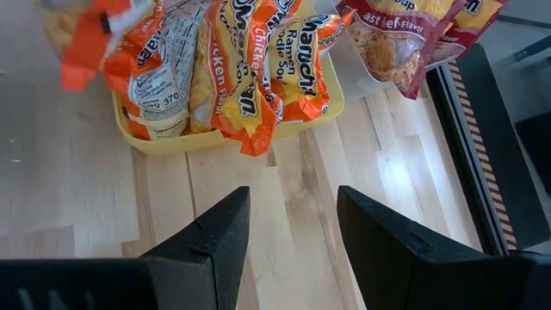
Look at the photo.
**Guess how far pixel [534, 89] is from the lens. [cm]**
230 centimetres

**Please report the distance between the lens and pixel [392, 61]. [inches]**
11 inches

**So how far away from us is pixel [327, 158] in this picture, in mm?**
312 millimetres

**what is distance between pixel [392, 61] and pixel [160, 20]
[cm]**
21 centimetres

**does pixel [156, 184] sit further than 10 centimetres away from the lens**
Yes

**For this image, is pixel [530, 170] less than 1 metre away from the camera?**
No

